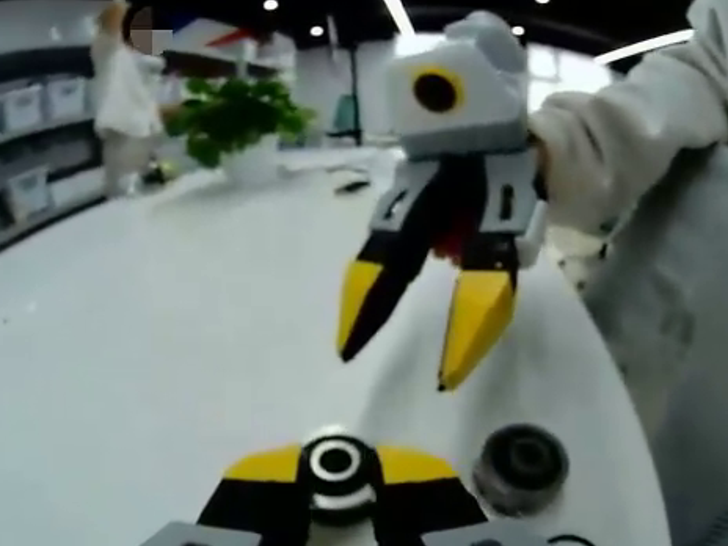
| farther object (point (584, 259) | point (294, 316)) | point (584, 259) |
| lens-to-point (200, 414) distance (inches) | 6.0 |
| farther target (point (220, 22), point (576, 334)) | point (220, 22) |
